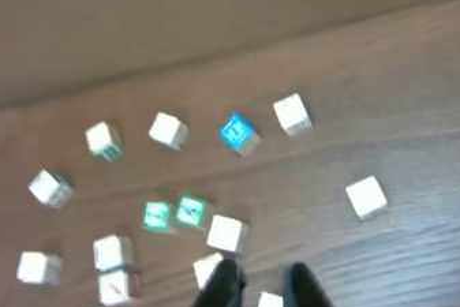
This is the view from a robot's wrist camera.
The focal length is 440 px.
Q: Would moving the gripper 30 inches in its pointing direction leave it still before the green-printed cube seen at column 191, row 205? Write 1 for yes and 0 for no.
A: 0
Q: From the wrist camera view, how far is the blue-faced cube seen at column 240, row 137 from the fingertips?
A: My estimate: 15.9 inches.
Q: How far apart sideways are the gripper tips and the green-printed cube seen at column 191, row 205, and in what direction?
A: Approximately 3.6 inches to the left.
